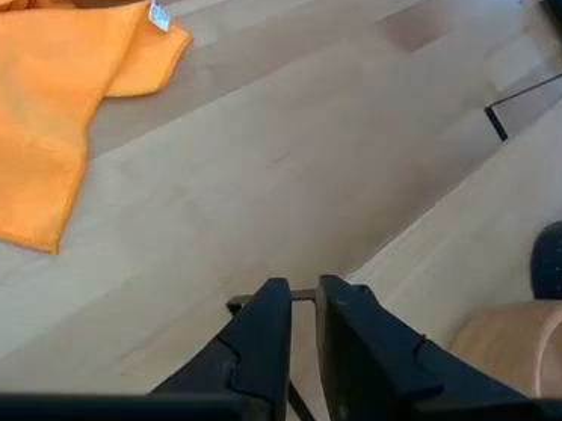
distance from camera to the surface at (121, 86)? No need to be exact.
I'd estimate 0.39 meters.

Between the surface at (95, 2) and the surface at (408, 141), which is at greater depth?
Probably the surface at (408, 141).

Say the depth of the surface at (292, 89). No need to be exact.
I'd say 0.48 meters.

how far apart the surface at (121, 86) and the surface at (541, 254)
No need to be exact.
0.34 meters

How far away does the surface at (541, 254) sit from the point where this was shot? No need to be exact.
Somewhere near 0.36 meters.

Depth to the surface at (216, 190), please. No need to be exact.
Approximately 0.42 meters.

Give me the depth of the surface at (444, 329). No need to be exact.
Looks like 0.32 meters.

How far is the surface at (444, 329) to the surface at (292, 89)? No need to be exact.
Just about 0.27 meters.

